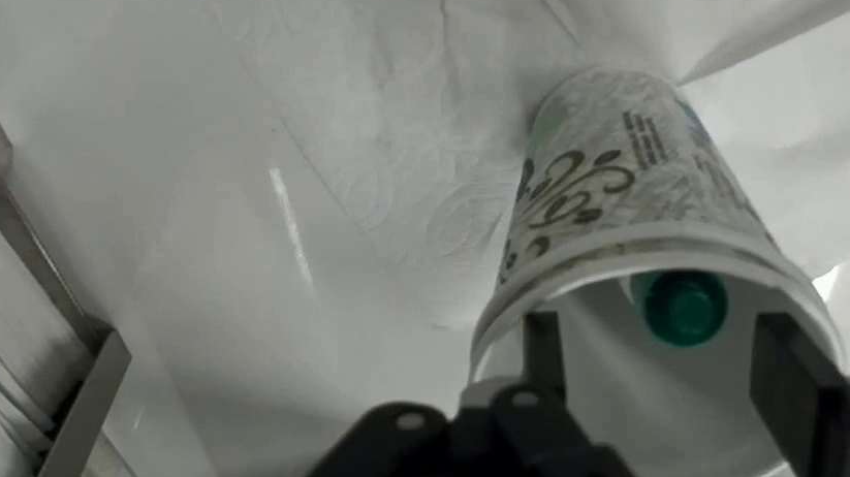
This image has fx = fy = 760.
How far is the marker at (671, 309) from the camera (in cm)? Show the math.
True size ≈ 2.1 cm
Endpoints: (639, 309), (727, 309)
Size in the image = 727 − 639 = 88 px
Depth = focal length × true size / size in the image = 760 × 2.1 / 88 = 18.1 cm
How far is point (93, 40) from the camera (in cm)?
24.1
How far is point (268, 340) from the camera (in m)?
0.340
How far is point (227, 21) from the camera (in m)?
0.237
